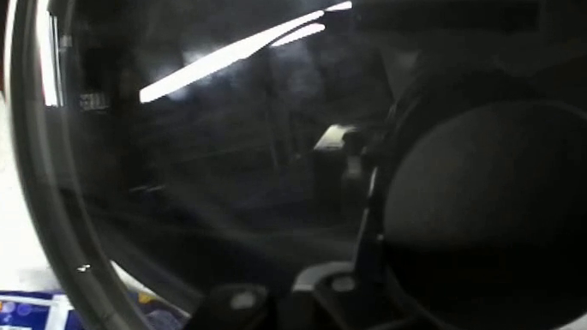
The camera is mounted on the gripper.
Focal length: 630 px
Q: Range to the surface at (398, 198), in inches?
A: 5.5 inches
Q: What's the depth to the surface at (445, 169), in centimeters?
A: 13.6 centimeters
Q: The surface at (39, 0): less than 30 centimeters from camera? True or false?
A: True
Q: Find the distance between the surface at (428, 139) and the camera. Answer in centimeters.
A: 13.6 centimeters
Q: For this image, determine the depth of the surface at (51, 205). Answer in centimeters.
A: 22.6 centimeters
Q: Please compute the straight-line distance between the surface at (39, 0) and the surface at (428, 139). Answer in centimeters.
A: 13.4 centimeters
